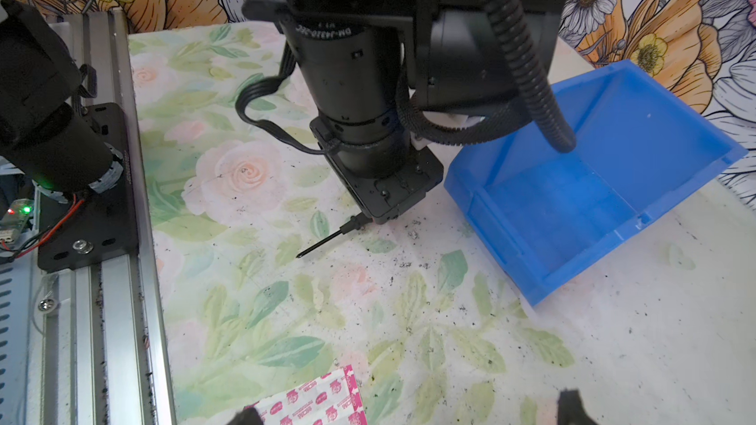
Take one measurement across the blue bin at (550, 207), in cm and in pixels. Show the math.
True span ≈ 25.0 cm
Edges: (481, 238), (680, 99)
Span in the image = √((680 − 481)² + (238 − 99)²) = 243 px
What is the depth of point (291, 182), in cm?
34.0
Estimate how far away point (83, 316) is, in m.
0.25
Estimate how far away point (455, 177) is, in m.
0.31
